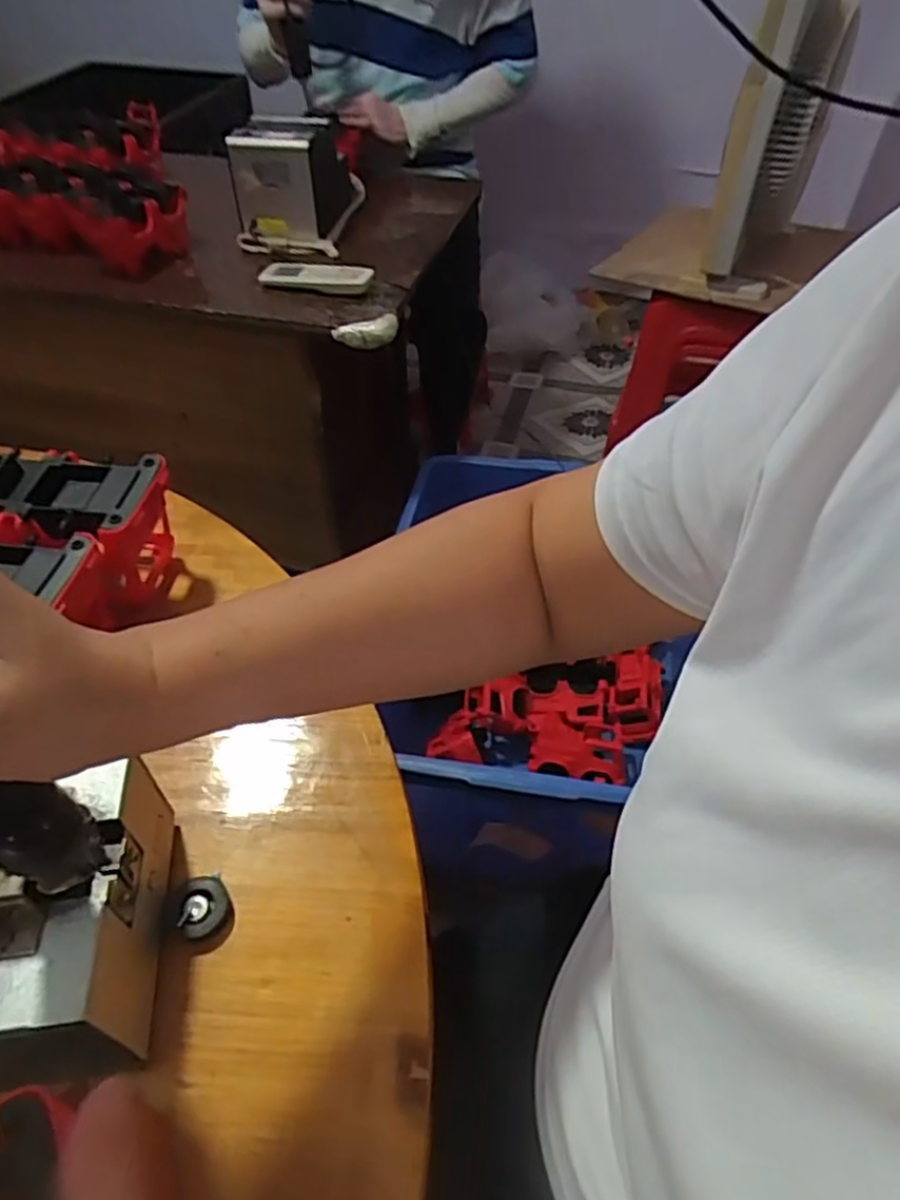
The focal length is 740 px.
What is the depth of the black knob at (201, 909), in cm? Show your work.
Edge pixels: (202, 876), (202, 942)
True span ≈ 3.4 cm
Span in pixels = 942 - 876 = 66 px
Depth = focal length * true span / span in pixels = 740 * 3.4 / 66 = 38.1 cm
